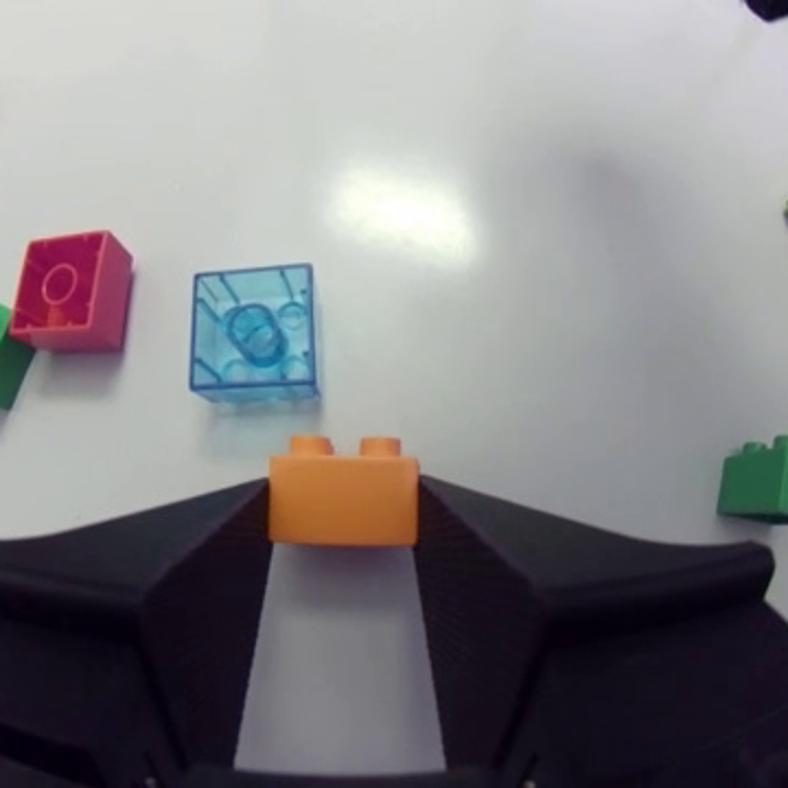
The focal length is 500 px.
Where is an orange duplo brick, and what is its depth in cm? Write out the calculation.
Position in the image: (342, 482)
Edges: (342, 456), (342, 546)
Apparent size = 546 − 456 = 90 px
Real size ≈ 1.9 cm
Depth = focal length × real size ÷ apparent size = 500 × 1.9 ÷ 90 = 10.6 cm
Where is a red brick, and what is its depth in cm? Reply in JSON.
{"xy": [73, 294], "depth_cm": 13.0}
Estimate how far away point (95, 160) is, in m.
0.17
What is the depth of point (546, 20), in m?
0.18
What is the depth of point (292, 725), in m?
0.11
